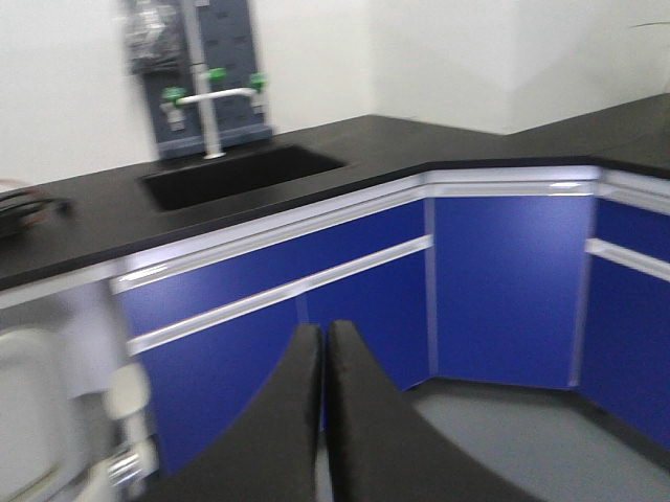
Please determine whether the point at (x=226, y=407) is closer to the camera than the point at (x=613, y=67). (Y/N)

Y

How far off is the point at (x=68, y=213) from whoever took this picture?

Maybe 126 cm.

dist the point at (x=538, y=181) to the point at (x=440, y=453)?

130 cm or so.

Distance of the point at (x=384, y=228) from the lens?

Looks like 131 cm.

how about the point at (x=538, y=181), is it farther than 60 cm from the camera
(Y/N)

Y

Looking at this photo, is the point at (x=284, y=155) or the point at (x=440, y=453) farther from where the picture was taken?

That's the point at (x=284, y=155).

